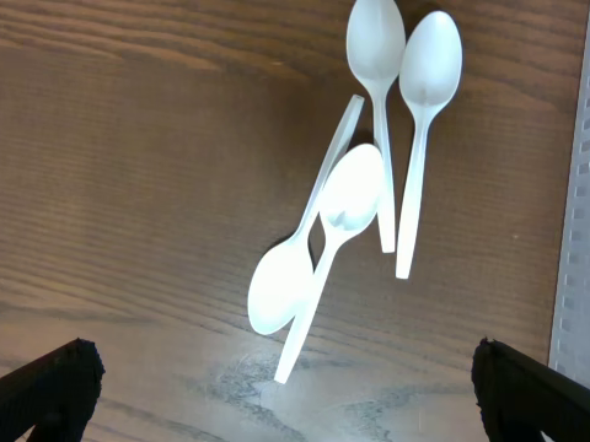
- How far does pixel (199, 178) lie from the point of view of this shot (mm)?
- Roughly 275 mm
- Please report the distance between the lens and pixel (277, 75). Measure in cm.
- Roughly 27.0 cm
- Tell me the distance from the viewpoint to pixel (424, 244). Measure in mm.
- Roughly 263 mm
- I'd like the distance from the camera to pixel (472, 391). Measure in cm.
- Roughly 26.1 cm
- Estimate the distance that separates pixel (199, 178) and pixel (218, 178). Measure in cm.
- Roughly 1.3 cm
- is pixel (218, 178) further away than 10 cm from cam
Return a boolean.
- True
